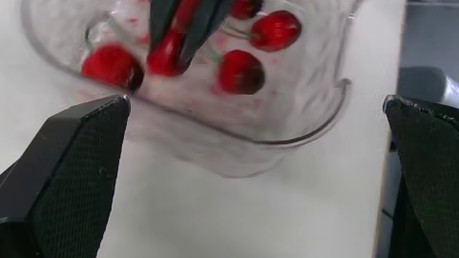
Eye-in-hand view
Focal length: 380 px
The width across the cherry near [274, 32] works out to 0.024 metres.
